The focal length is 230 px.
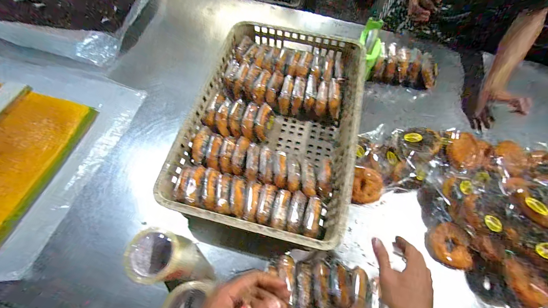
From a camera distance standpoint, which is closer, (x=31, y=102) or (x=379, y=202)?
(x=379, y=202)

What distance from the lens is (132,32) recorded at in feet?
2.916

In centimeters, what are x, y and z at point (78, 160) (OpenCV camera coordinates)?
(-56.1, 1.9, 66.8)

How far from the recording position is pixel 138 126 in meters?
0.731

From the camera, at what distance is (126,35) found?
2.842 ft

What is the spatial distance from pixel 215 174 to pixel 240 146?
94 mm

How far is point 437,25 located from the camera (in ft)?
2.890

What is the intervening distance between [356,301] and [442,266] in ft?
0.862

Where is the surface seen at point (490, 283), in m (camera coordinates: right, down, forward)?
(0.500, 0.299, 0.537)

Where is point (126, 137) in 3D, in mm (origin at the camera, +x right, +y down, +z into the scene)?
(-449, -50, 708)

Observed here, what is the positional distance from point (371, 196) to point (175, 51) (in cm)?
100.5

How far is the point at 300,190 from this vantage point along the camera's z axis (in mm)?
557

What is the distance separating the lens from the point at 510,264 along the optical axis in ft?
1.668

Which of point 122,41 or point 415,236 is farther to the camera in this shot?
point 122,41

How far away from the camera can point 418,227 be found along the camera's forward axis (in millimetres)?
592

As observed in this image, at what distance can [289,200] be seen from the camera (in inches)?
21.29

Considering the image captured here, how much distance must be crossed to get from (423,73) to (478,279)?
60.1 centimetres

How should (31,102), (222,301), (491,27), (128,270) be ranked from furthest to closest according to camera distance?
1. (491,27)
2. (31,102)
3. (128,270)
4. (222,301)

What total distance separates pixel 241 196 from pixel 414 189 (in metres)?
0.454

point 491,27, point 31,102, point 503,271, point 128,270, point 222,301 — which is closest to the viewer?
point 222,301

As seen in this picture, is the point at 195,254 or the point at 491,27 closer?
the point at 195,254

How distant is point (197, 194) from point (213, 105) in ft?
0.806

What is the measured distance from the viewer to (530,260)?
48.2 centimetres
